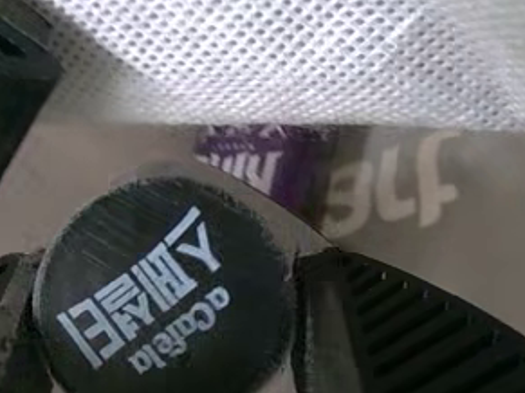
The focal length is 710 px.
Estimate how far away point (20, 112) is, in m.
0.078
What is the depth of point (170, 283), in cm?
9.8
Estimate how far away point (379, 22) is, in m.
0.073
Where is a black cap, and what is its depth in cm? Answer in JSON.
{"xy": [161, 287], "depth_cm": 9.8}
